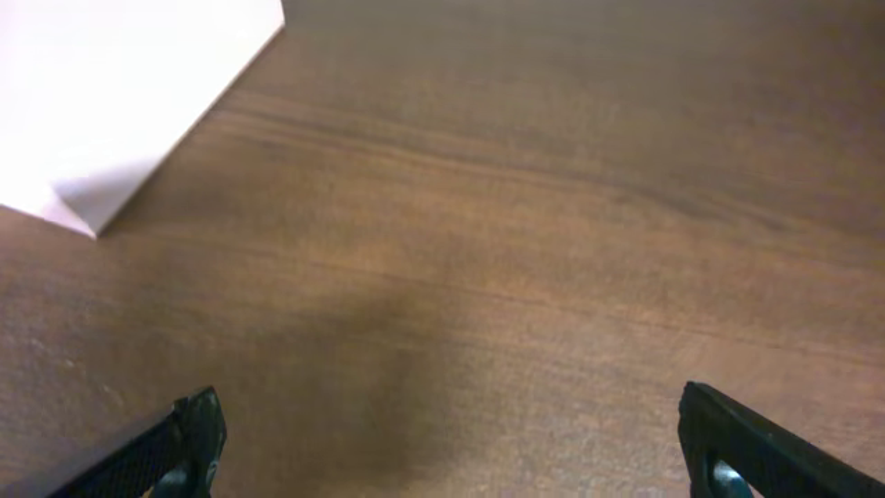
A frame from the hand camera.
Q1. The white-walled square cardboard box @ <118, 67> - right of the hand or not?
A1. no

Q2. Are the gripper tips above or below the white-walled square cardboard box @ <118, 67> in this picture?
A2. below

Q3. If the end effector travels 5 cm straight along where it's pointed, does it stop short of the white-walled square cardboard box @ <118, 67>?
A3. yes

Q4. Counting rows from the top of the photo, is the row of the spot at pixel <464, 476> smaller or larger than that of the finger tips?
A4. larger

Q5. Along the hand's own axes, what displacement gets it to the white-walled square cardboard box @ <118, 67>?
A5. 13.6 cm left, 6.3 cm up, 12.9 cm forward

